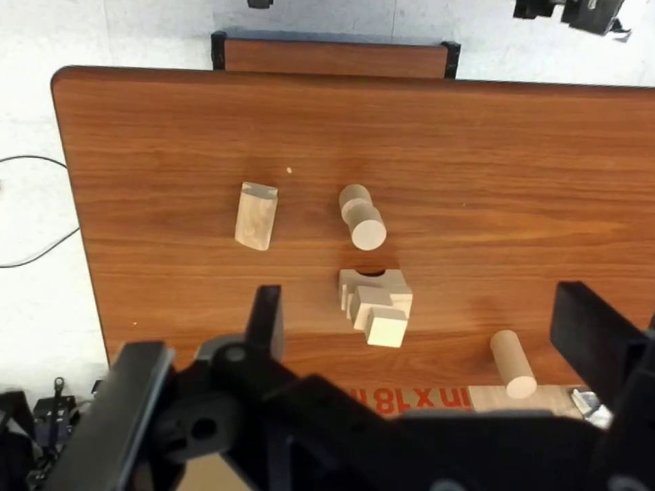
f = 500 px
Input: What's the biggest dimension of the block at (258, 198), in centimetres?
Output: about 5.6 centimeters
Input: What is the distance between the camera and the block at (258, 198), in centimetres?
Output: about 42.5 centimeters
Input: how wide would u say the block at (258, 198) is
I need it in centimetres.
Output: about 3.2 centimeters
